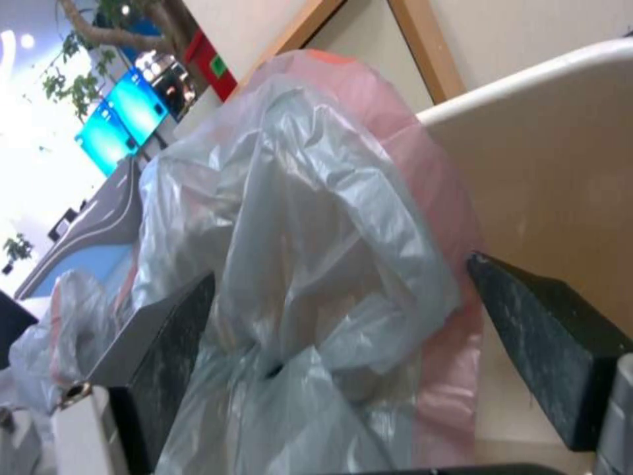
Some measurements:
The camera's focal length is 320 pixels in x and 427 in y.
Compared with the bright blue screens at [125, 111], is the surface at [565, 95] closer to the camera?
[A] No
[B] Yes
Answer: B
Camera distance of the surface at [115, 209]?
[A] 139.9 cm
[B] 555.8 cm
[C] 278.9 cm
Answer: B
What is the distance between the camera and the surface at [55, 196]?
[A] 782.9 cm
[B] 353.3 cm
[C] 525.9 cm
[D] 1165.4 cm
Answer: C
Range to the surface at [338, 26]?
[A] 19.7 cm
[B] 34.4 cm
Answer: B
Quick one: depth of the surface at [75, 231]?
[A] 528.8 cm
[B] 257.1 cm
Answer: A
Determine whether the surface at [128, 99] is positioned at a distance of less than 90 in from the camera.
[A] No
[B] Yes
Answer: A
